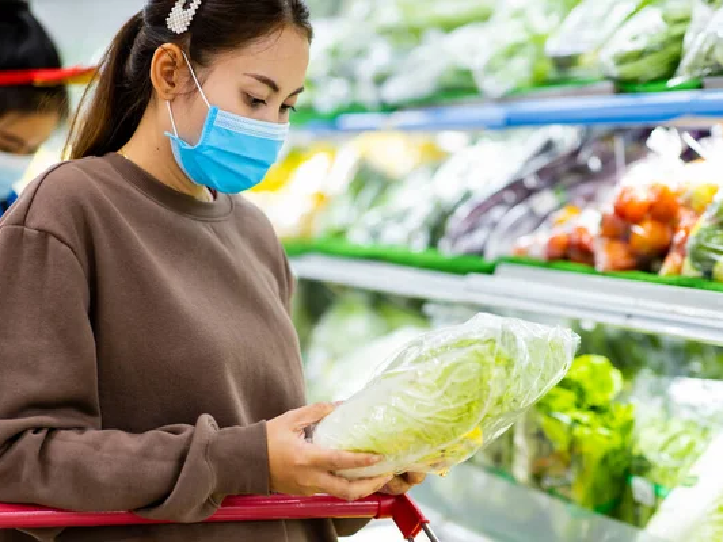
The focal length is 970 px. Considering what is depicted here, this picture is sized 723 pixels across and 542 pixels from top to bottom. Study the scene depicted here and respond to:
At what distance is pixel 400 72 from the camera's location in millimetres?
3962

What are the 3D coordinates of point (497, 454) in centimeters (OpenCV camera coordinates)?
(44, 59, 312)

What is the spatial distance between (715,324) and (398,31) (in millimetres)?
2521

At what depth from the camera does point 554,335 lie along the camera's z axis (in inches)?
64.1

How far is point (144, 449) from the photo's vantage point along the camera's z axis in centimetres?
150

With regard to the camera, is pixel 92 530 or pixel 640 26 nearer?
pixel 92 530

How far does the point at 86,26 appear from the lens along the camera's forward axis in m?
6.20

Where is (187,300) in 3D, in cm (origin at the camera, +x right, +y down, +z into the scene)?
(-30, 5, 168)

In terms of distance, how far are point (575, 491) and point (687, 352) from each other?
537 mm

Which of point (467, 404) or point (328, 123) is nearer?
point (467, 404)

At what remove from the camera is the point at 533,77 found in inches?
129

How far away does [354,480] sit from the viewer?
152 centimetres

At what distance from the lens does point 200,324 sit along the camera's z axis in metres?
1.66

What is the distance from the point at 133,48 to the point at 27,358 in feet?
2.26

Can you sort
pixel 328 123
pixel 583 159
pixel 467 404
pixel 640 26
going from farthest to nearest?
1. pixel 328 123
2. pixel 583 159
3. pixel 640 26
4. pixel 467 404

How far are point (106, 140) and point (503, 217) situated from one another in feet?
5.64

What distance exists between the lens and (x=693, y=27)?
8.66 feet

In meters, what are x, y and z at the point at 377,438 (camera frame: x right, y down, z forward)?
(0.03, 0.26, 1.52)

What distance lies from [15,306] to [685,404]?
76.8 inches

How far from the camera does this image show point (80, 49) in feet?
17.7

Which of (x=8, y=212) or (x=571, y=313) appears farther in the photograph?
(x=571, y=313)

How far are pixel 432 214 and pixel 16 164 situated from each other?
1.63 metres

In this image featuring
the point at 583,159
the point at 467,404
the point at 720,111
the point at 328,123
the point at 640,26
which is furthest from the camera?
the point at 328,123
